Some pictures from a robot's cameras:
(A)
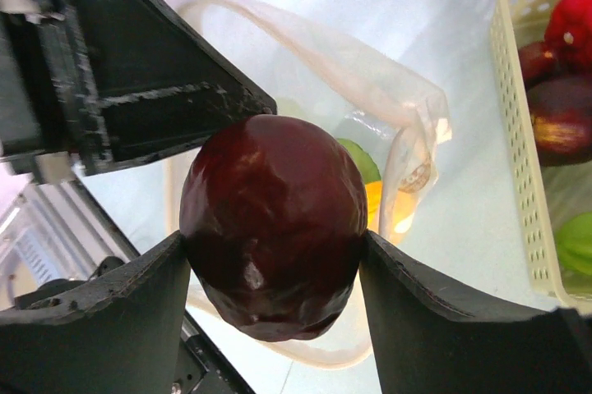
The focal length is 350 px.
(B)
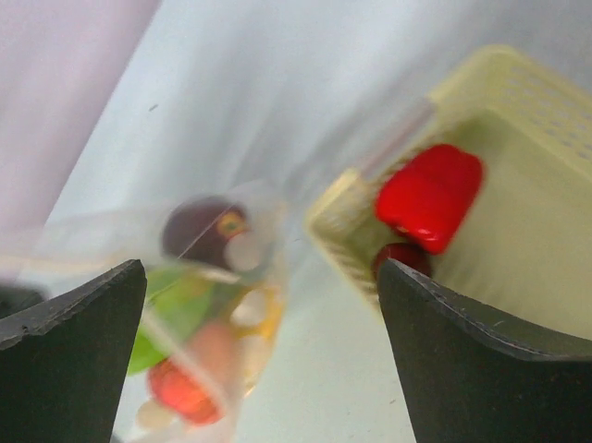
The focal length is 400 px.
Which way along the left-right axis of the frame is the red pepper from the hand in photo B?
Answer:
right
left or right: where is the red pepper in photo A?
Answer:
right
